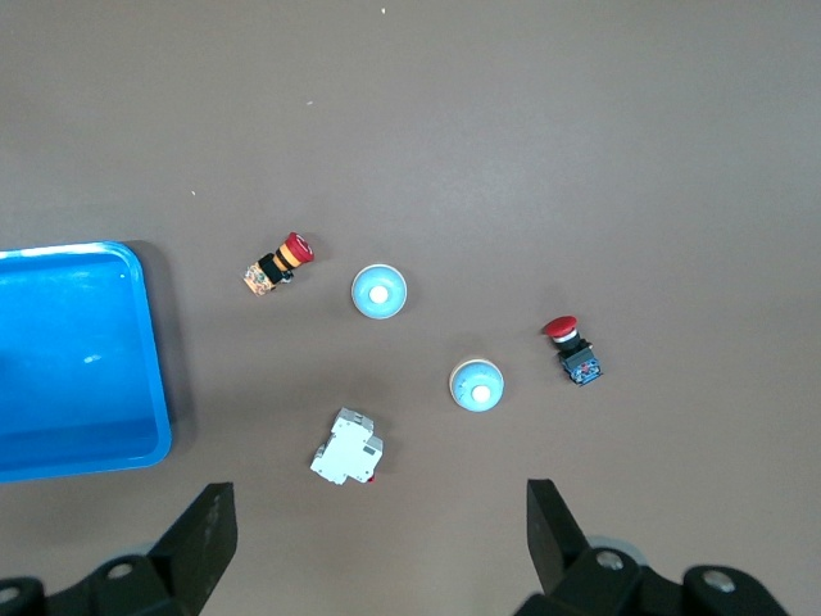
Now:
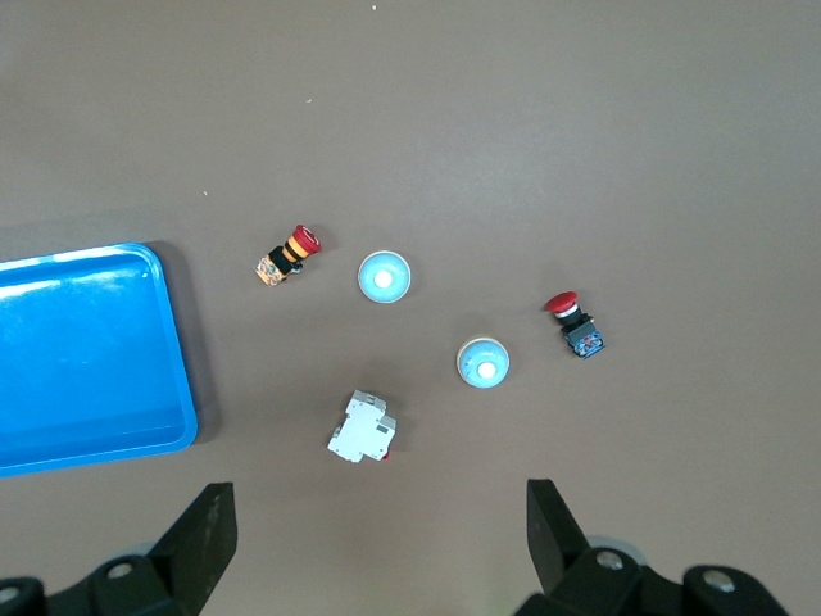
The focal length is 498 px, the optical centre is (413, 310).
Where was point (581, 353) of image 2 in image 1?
[578, 380]
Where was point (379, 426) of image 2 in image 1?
[365, 447]
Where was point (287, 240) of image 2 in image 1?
[279, 248]
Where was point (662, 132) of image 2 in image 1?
[670, 159]
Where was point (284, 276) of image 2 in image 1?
[273, 285]
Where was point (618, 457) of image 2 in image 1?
[609, 487]
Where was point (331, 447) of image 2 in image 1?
[314, 467]
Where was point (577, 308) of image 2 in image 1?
[576, 334]
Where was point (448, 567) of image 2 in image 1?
[429, 595]
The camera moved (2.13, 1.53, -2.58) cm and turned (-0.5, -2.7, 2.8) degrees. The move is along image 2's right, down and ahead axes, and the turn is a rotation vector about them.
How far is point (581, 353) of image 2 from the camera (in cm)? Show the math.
Match in image 1: (578, 380)
Lens distortion: small
Without the rotation = (578, 380) rotated by (0.5, 2.7, -2.8) degrees = (607, 368)
Disparity in x = 607 - 581 = 26 px
Pixels from centre = 607 - 413 = 194 px
Depth = (focal length × move right - pixels from centre × move ahead) / disparity = (498 × 2.13 - 194 × (-2.58)) / 26 = (1060.74 - (-500.52)) / 26 = 1561.26 / 26 = 60.0 cm
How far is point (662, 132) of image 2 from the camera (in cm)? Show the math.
Match in image 1: (670, 159)
Lens distortion: small
Without the rotation = (670, 159) rotated by (0.5, 2.7, -2.8) degrees = (693, 137)
Disparity in x = 693 - 662 = 31 px
Pixels from centre = 693 - 413 = 280 px
Depth = (focal length × move right - pixels from centre × move ahead) / disparity = (498 × 2.13 - 280 × (-2.58)) / 31 = (1060.74 - (-722.4)) / 31 = 1783.14 / 31 = 57.5 cm
